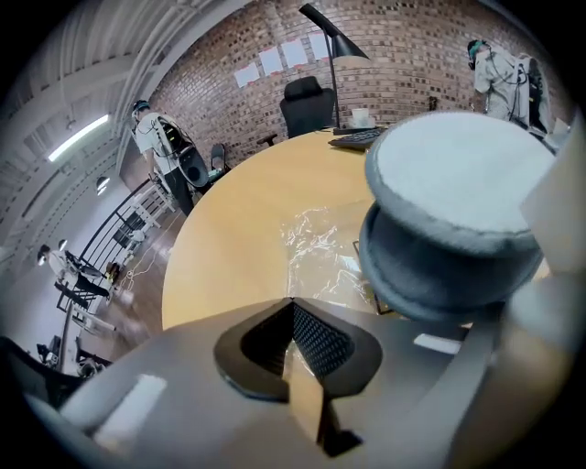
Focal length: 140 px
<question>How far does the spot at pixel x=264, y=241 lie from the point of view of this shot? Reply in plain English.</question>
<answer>Roughly 17.7 centimetres from the viewpoint.</answer>
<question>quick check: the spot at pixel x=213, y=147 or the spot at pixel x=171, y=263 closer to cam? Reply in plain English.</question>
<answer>Pretty sure it's the spot at pixel x=171, y=263.</answer>
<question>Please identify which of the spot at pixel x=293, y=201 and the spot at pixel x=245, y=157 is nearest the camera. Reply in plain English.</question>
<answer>The spot at pixel x=293, y=201 sits closer.</answer>
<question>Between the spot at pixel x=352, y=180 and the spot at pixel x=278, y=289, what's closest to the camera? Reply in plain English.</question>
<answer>That's the spot at pixel x=278, y=289.</answer>
